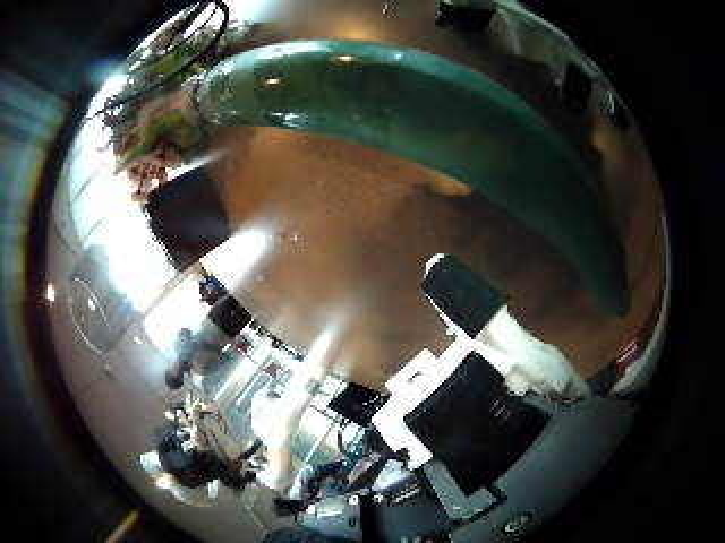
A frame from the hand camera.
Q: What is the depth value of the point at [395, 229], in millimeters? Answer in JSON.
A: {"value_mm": 89}
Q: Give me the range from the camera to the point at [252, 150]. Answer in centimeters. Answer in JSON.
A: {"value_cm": 9.6}
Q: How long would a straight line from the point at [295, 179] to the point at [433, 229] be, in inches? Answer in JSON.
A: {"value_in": 3.4}
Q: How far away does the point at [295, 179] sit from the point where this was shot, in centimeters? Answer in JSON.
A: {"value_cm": 9.7}
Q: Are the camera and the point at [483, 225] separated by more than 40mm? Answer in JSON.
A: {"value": true}
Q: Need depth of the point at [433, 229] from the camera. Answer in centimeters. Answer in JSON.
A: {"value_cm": 7.8}
